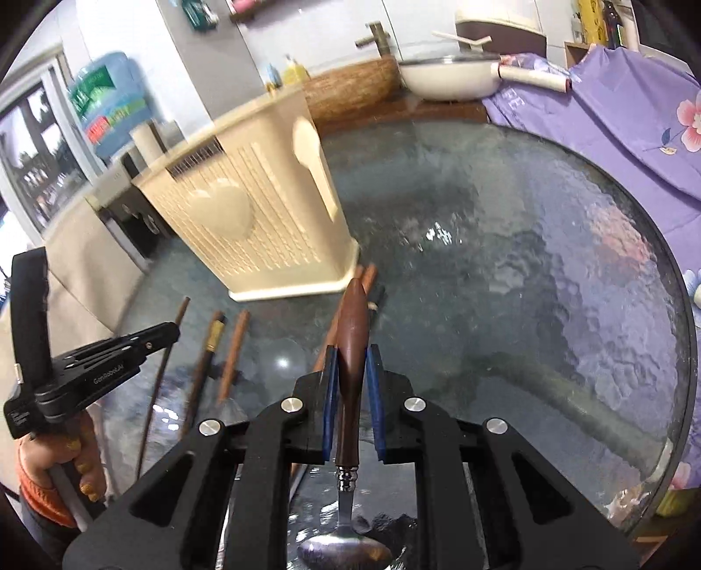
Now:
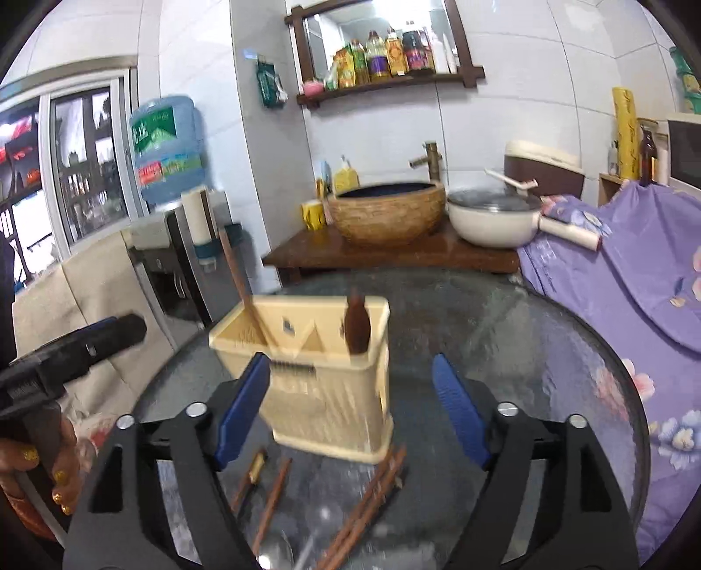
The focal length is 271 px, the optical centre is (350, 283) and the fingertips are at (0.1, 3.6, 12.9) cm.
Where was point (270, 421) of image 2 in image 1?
[219, 274]
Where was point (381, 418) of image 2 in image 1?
[331, 221]
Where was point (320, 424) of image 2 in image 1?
[258, 240]
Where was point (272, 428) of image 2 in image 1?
[226, 285]
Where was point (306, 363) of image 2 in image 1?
[208, 138]
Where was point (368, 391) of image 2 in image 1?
[281, 148]
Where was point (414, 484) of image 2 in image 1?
[392, 303]
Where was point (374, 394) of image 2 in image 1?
[297, 162]
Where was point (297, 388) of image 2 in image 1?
[215, 183]
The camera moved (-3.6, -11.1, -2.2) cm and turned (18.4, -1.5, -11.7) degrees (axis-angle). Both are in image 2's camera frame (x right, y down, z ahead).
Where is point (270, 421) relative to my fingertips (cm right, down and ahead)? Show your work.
Same point in image 1: (219, 274)
Lens distortion: too large to triangulate
Depth by eye ≈ 25.3 cm
Right of the camera ≈ -8.5 cm
Down from the camera ≈ 14.7 cm
Offset = (right, down, depth) - fingertips = (-8.5, 14.7, 25.3) - (0.1, 3.6, 12.9) = (-8.6, 11.1, 12.4) cm
Between the fingers? no
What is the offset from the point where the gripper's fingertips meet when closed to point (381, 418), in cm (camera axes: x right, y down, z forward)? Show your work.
Same point in image 1: (331, 221)
Lens distortion: too large to triangulate
Depth by eye ≈ 21.6 cm
Right of the camera ≈ 2.8 cm
Down from the camera ≈ 11.9 cm
Offset = (right, down, depth) - fingertips = (2.8, 11.9, 21.6) - (0.1, 3.6, 12.9) = (2.7, 8.3, 8.7) cm
Between the fingers? no
